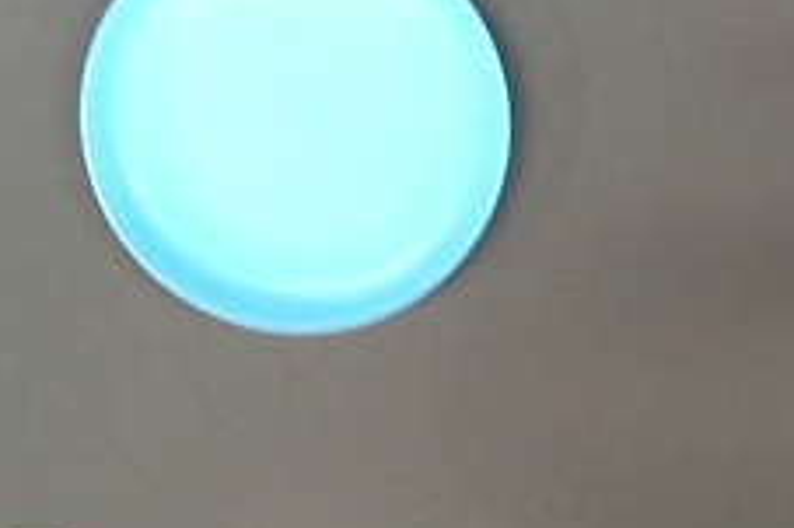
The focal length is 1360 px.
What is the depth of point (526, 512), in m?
0.636
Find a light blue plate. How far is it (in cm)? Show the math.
Position in the image: (292, 99)
Edge pixels: (82, 120), (508, 120)
Size in pixels = 508 - 82 = 426 px
True size ≈ 18.5 cm
Depth = focal length · true size / size in pixels = 1360 · 18.5 / 426 = 59.1 cm
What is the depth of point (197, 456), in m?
0.630
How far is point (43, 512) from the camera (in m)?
0.633
